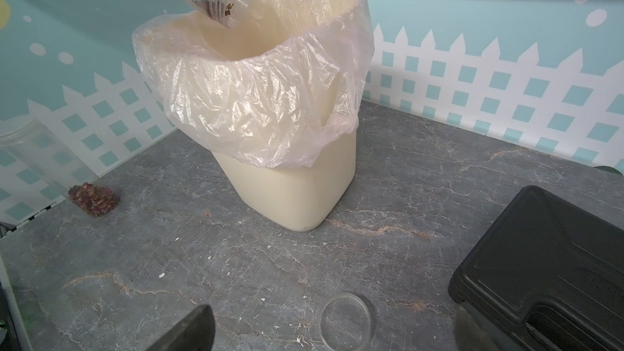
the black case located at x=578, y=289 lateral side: Right
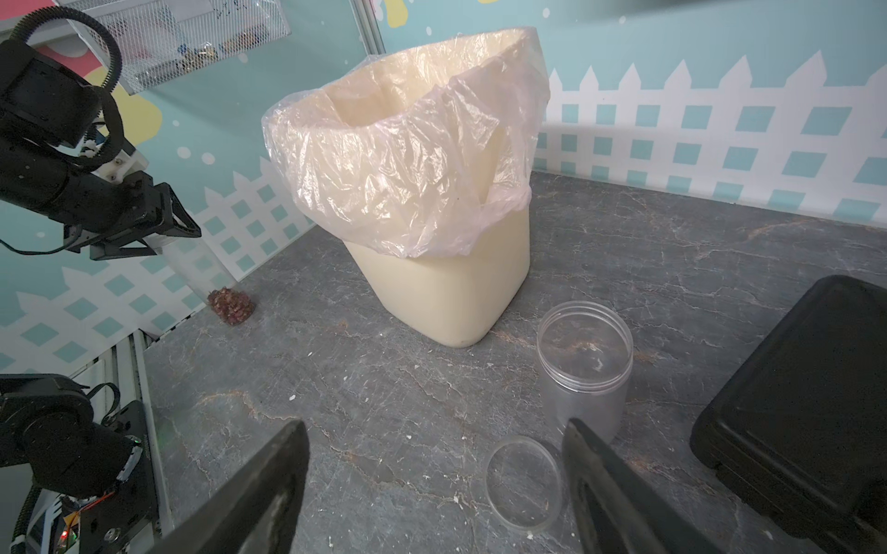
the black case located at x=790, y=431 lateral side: Right
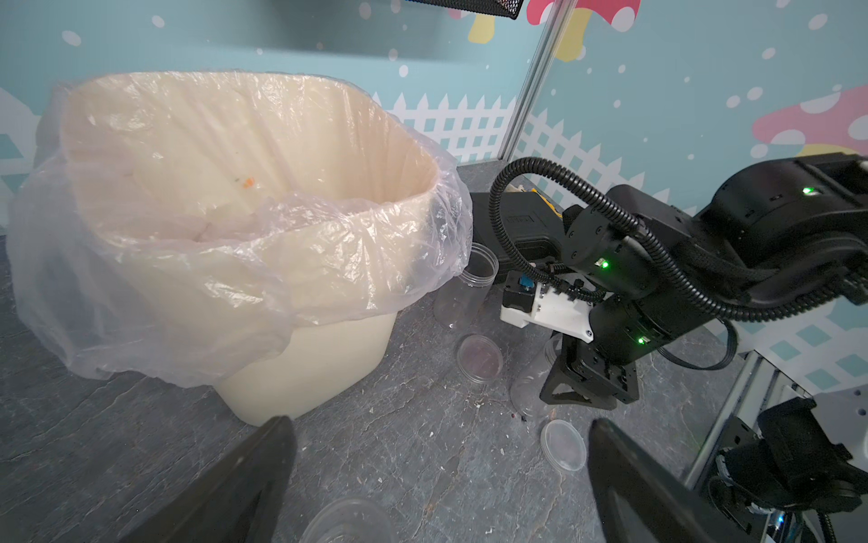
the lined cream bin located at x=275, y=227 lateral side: Left
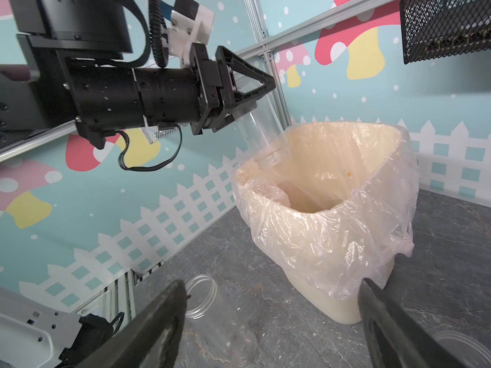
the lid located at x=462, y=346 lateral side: Right
